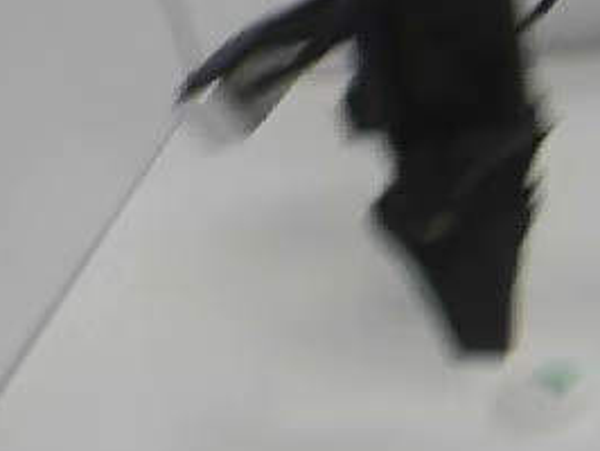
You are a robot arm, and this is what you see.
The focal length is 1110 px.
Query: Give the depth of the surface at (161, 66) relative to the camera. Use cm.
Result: roughly 91.6 cm
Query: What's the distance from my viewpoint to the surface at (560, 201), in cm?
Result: roughly 72.6 cm
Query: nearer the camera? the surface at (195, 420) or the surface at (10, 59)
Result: the surface at (195, 420)
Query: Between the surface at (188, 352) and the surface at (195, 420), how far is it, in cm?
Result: roughly 6.7 cm
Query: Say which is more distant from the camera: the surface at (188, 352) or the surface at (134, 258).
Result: the surface at (134, 258)
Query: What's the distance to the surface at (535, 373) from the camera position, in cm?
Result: roughly 56.4 cm
